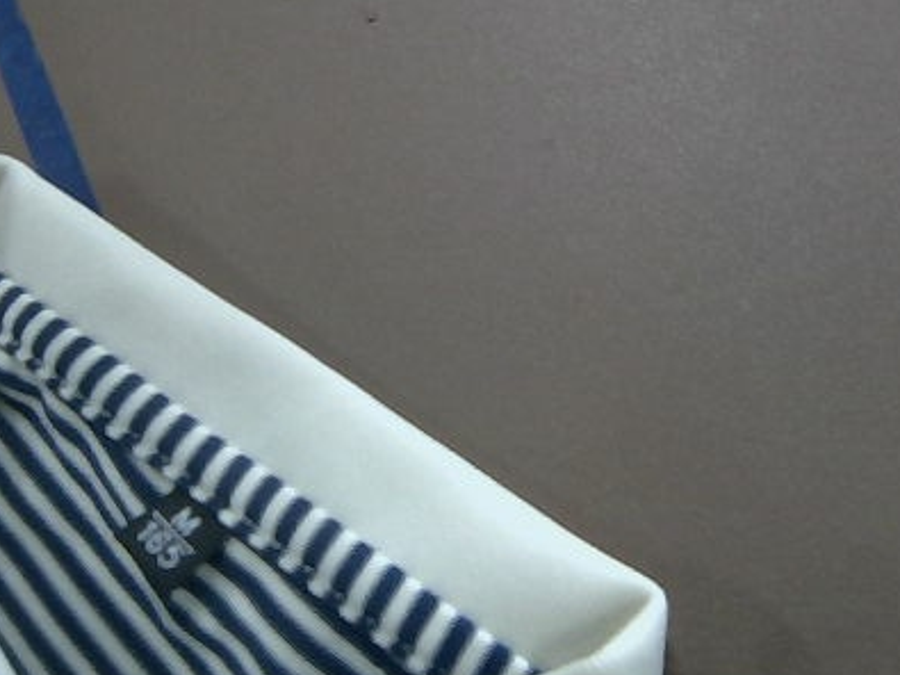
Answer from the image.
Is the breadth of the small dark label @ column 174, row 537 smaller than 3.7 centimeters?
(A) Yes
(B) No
A
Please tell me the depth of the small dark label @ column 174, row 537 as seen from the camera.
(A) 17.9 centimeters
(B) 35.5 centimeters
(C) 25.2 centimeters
A
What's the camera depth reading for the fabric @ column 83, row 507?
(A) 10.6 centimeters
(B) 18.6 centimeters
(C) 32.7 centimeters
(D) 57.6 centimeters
B
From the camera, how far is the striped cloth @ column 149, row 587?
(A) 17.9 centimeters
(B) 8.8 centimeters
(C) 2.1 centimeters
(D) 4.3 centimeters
A
